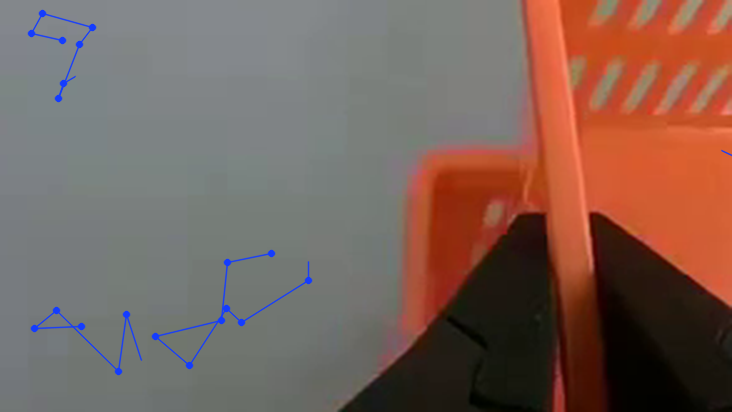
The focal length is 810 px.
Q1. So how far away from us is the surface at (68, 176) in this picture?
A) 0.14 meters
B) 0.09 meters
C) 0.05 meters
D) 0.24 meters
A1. D

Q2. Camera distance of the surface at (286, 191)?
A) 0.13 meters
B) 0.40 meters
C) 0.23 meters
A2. C

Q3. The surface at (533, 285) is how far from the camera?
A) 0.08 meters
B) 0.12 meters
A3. A

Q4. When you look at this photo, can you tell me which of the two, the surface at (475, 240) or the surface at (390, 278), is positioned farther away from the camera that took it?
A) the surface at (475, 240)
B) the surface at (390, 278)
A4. B

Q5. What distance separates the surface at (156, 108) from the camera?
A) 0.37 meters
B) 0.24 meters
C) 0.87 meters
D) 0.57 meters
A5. B

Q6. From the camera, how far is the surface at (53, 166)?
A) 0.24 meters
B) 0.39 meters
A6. A

